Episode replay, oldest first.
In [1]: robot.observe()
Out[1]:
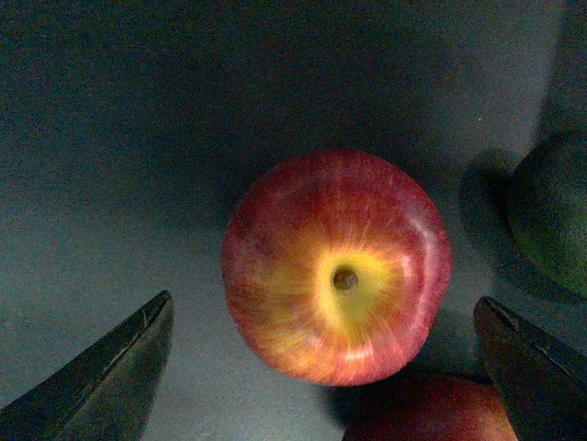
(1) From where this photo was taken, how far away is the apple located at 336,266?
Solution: Approximately 10.0 cm
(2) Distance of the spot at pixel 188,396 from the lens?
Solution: Approximately 15.8 cm
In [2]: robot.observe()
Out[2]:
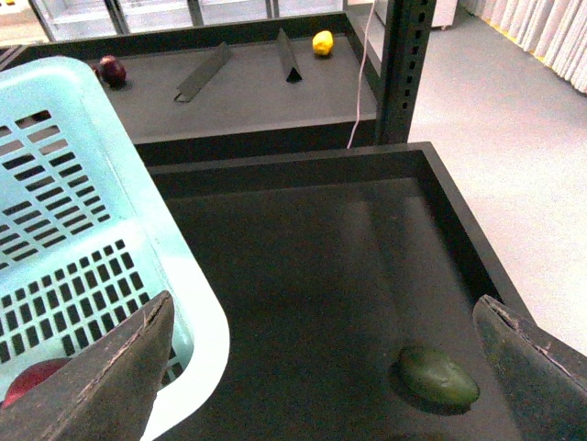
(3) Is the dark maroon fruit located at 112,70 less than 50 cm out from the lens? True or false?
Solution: False
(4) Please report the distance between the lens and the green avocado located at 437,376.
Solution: Approximately 43.2 cm
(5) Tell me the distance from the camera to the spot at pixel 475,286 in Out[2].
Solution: Approximately 54.3 cm
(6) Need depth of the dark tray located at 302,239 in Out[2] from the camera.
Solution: Approximately 66.5 cm
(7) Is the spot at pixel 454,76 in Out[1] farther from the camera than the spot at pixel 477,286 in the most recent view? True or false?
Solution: False
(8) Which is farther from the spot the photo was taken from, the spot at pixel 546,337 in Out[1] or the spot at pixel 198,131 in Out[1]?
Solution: The spot at pixel 198,131 in Out[1]
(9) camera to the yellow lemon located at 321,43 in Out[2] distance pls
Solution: Approximately 119.3 cm
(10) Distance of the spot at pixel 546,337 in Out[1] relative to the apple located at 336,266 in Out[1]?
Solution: Approximately 5.1 cm
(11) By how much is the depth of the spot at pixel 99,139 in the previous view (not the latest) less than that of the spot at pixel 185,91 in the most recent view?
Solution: 93.3 cm
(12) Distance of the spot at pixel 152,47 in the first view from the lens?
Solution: Approximately 15.2 cm
